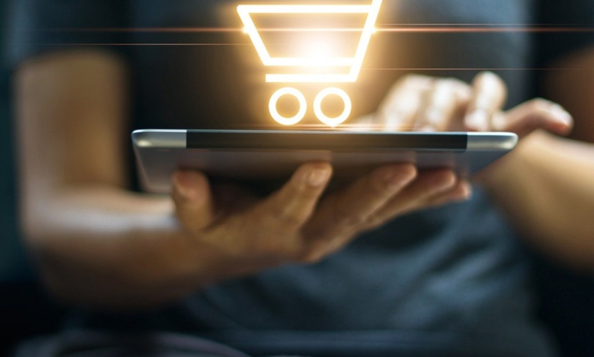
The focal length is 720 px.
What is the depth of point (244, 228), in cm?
43.4
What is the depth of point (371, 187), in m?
0.39
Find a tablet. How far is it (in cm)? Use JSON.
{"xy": [307, 148], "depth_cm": 34.1}
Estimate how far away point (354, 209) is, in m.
0.41
